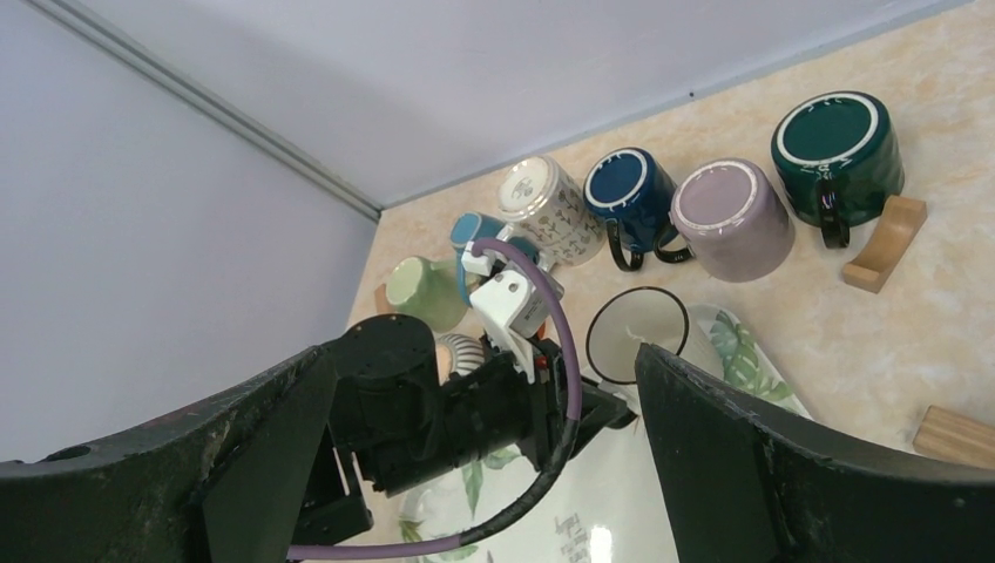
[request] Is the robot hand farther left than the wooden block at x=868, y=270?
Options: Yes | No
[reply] Yes
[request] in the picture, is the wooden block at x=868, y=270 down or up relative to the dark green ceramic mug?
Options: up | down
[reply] down
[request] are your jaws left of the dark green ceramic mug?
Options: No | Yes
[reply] Yes
